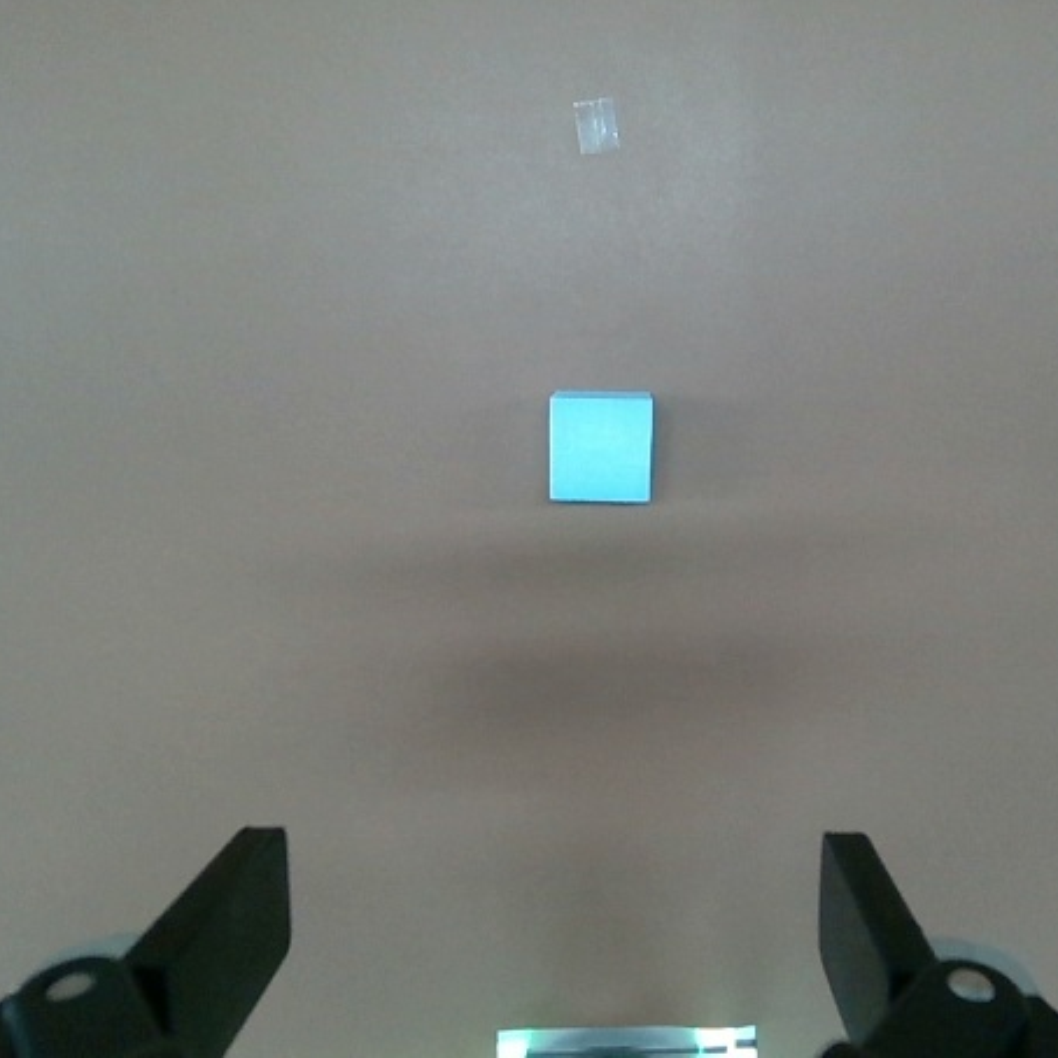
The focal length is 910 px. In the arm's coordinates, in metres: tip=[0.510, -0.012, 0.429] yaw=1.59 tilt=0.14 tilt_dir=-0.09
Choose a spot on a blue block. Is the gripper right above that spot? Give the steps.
Blue block: pixel (602, 443)
Where the gripper would land: (607, 470)
Gap right in the picture ≈ -0.003 m
Gap up in the picture ≈ 0.015 m
Picture right, in the arm's axes = (cos(yaw), sin(yaw)) = (cos(1.59), sin(1.59)) = (-0.019, 1.000)
Picture up, in the arm's axes = (-sin(yaw), cos(yaw)) = (-1.000, -0.019)
Move = gap right × picture right + gap up × picture up = -0.003 × (-0.019, 1.000) + 0.015 × (-1.000, -0.019) = (-0.015, -0.003) m
New position = tip + move = (0.510, -0.012) + (-0.015, -0.003) = (0.495, -0.015) m
Distance to move = √((-0.015)² + (-0.003)²) = 0.015 m
Lined up (within 0.02 m)? 0.015 < 0.02, so yes
